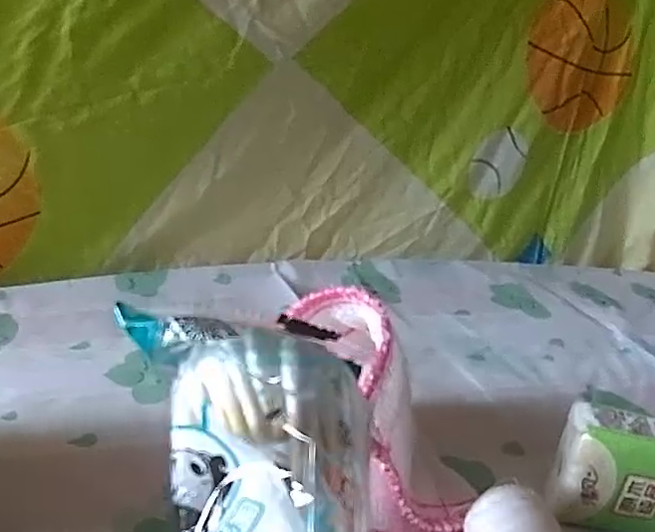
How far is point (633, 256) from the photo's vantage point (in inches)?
24.88

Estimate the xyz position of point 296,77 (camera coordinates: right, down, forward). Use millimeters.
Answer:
(-21, -147, 454)

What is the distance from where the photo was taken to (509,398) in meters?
0.326

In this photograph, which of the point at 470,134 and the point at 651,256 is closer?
the point at 470,134

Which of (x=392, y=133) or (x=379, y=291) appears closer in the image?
(x=379, y=291)

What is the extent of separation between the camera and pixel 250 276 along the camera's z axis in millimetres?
468

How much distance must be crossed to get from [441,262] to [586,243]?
19.1cm

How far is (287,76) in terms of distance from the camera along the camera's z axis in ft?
1.478

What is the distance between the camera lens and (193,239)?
48.2 cm

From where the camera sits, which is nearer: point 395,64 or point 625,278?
point 395,64

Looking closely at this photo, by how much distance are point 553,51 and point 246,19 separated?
28.6cm

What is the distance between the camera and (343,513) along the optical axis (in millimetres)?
97

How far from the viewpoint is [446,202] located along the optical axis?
0.546 meters

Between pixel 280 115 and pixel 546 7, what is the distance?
0.898 feet

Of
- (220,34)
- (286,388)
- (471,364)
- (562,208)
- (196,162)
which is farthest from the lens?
(562,208)

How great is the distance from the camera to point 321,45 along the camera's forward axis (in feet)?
1.471

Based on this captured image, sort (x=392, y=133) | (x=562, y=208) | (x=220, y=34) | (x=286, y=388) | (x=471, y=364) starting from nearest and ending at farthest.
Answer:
(x=286, y=388) < (x=471, y=364) < (x=220, y=34) < (x=392, y=133) < (x=562, y=208)

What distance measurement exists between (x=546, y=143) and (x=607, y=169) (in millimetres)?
86

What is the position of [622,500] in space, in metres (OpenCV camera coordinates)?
(0.123, 0.087, 0.214)

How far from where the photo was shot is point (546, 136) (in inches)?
21.77

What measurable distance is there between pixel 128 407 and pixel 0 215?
0.210 meters

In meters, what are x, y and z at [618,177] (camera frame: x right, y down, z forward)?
(0.304, -0.109, 0.593)

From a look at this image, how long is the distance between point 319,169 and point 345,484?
1.358 feet
